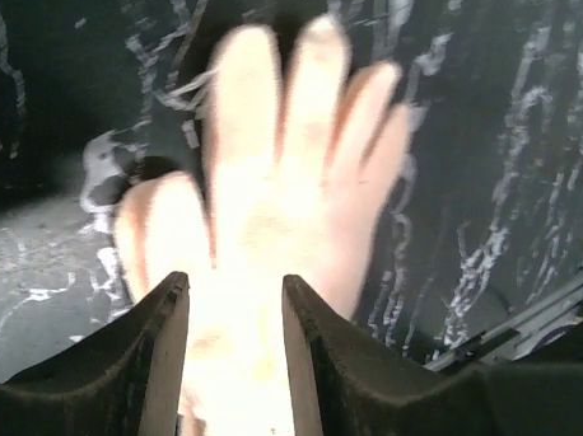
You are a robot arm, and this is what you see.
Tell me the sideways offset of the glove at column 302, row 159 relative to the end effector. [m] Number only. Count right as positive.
+0.027
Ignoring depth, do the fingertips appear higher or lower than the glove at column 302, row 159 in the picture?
lower
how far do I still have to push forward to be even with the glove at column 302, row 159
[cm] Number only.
7.1
